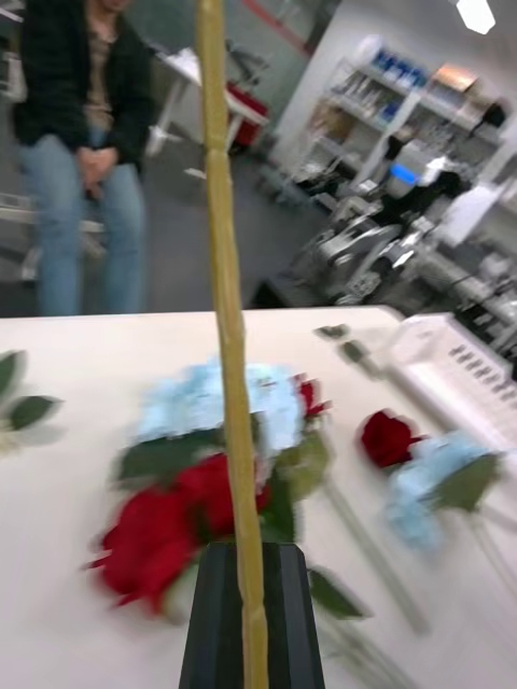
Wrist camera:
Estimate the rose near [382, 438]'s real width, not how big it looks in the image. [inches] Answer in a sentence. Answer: The width of the rose near [382, 438] is 3.0 in.
